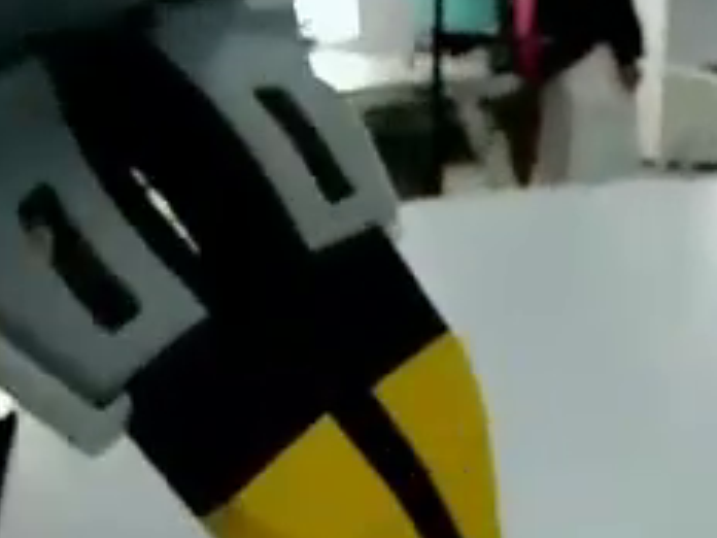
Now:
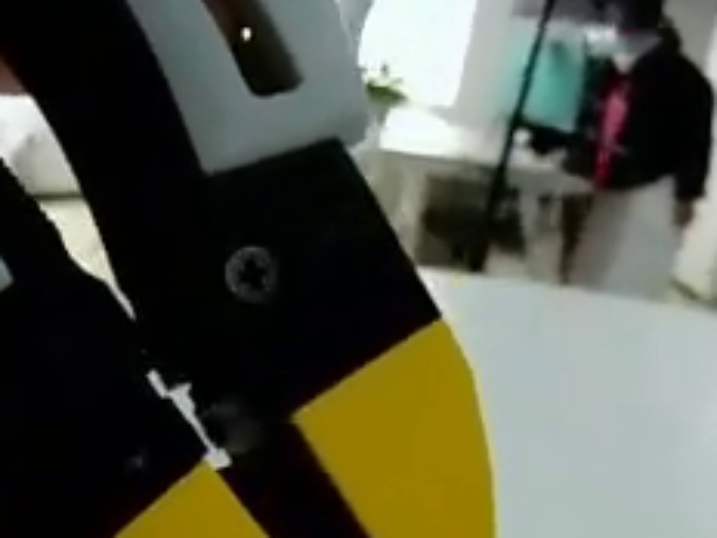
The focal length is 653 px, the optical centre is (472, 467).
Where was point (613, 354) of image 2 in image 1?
[627, 240]
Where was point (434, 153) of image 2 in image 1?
[358, 86]
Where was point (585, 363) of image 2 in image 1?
[606, 256]
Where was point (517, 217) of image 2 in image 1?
[462, 127]
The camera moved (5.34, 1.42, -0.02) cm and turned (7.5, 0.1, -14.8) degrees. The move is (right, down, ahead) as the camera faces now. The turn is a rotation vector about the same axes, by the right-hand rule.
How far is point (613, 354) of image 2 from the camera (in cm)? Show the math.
Match in image 1: (627, 240)
Lens distortion: too large to triangulate
Depth by eye ~ 61.7 cm
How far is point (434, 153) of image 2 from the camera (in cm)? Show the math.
Match in image 1: (358, 86)
Lens distortion: too large to triangulate
Depth by eye ~ 179.0 cm
